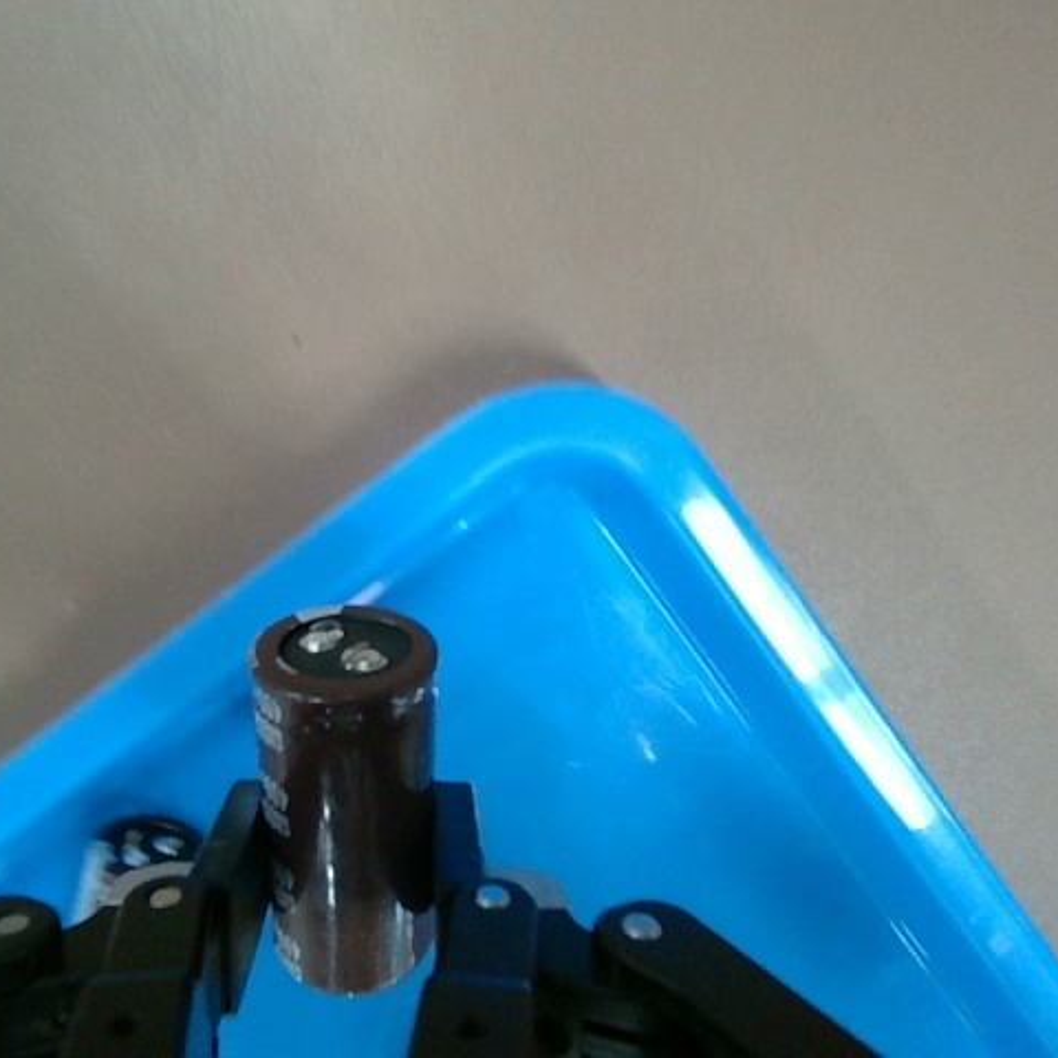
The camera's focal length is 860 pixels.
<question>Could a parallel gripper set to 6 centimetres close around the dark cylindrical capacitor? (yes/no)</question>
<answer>Yes</answer>
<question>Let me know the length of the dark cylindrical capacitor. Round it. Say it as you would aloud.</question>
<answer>Seven centimetres</answer>
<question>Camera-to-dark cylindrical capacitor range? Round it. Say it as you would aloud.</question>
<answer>Thirteen centimetres</answer>
